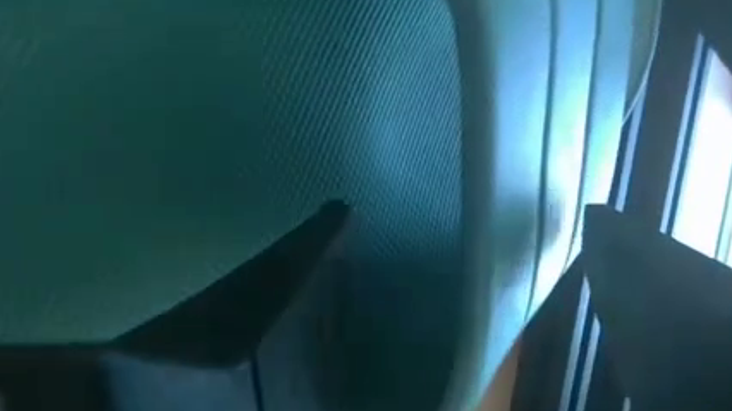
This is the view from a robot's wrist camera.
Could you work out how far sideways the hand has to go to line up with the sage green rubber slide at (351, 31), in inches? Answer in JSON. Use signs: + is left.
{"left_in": 1.0}
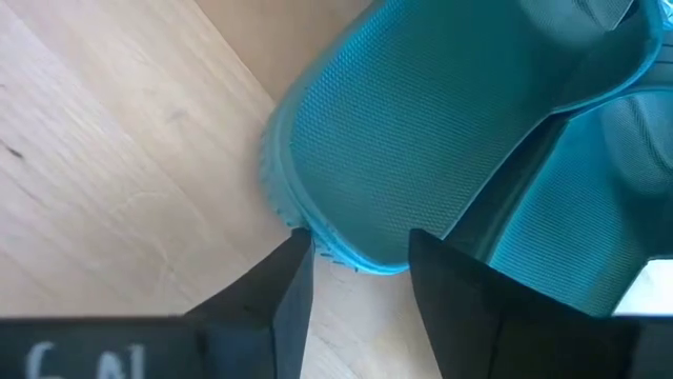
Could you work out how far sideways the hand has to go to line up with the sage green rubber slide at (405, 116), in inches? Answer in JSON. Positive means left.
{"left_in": -0.7}
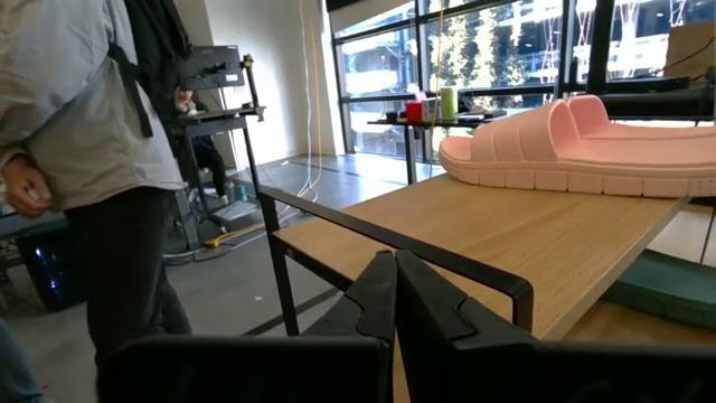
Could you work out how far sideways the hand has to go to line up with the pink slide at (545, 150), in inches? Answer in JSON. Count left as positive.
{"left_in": -5.1}
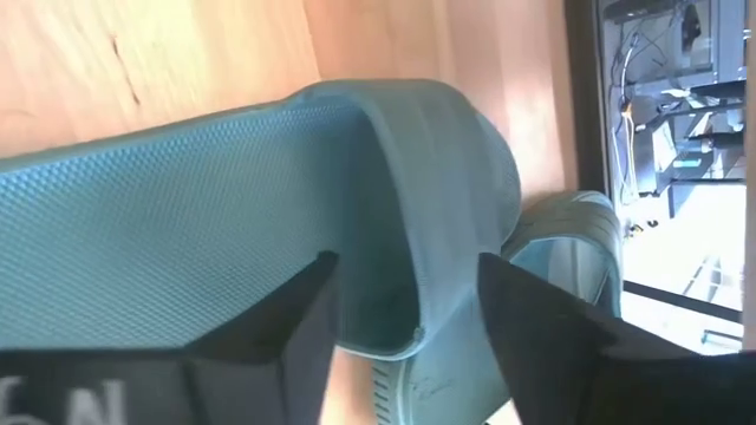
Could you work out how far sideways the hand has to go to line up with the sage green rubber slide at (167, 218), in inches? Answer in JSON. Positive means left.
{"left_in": 3.2}
